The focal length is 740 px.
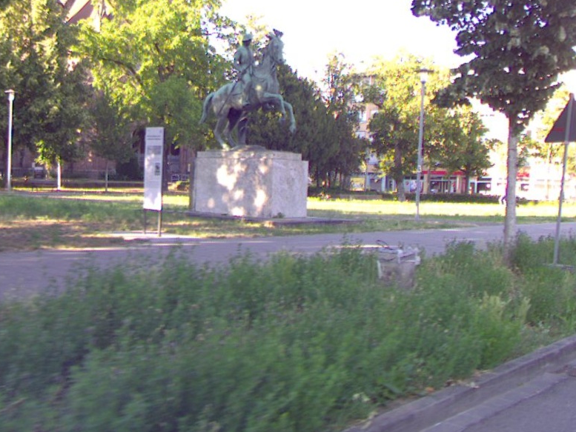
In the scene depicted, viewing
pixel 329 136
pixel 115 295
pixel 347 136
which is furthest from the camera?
pixel 347 136

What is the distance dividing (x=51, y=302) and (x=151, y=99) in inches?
1705

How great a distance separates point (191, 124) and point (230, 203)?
30161mm

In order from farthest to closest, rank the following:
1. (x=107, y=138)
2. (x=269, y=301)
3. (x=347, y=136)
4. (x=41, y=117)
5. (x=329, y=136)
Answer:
(x=347, y=136) → (x=329, y=136) → (x=107, y=138) → (x=41, y=117) → (x=269, y=301)

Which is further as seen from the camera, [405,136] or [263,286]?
[405,136]

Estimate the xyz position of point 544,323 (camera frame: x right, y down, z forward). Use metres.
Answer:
(2.59, 1.06, 8.26)

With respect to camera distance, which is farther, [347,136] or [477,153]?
[477,153]

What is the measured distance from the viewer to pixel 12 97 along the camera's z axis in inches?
1311

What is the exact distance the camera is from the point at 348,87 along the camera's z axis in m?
73.8

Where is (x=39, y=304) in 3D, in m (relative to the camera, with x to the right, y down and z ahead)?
(-2.34, 0.82, 6.71)

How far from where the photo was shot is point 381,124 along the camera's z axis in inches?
2918

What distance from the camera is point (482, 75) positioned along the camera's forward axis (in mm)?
11702

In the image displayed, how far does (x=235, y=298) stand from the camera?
6898 mm

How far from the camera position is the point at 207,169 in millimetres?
20687

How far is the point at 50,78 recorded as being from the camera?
38.7 m

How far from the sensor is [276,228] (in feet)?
54.2

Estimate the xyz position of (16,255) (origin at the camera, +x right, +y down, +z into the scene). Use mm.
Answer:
(-3791, 542, 9864)

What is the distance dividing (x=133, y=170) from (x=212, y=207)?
165 feet

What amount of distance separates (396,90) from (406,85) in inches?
41.1

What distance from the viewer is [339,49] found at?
74206 millimetres

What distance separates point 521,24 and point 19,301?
806cm

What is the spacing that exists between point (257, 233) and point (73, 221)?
398 cm

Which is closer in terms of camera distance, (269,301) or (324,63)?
(269,301)
